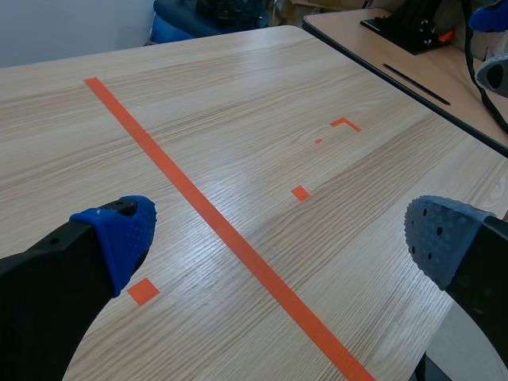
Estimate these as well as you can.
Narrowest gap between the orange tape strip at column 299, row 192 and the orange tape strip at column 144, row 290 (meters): 0.198 m
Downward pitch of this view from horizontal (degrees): 47°
